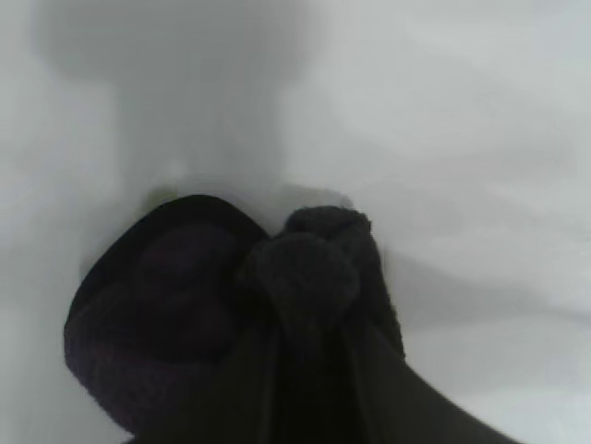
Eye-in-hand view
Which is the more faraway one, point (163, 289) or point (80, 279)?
point (80, 279)
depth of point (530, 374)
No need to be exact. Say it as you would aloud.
thirteen centimetres
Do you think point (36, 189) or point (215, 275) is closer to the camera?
point (215, 275)
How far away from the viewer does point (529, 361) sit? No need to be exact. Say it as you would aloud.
thirteen centimetres
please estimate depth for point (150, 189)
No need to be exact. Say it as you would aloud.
sixteen centimetres
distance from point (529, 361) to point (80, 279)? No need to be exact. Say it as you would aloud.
fourteen centimetres
